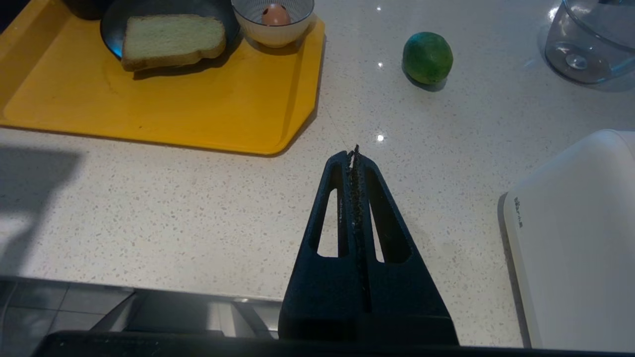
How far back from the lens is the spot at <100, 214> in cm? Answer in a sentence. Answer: The distance between the lens and the spot at <100, 214> is 35.1 cm.
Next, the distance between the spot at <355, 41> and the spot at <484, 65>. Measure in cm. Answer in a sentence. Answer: The Euclidean distance from the spot at <355, 41> to the spot at <484, 65> measures 20.4 cm.
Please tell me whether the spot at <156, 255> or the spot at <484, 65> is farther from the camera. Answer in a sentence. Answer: Comparing the spot at <484, 65> and the spot at <156, 255>, the more distant object is the spot at <484, 65>.
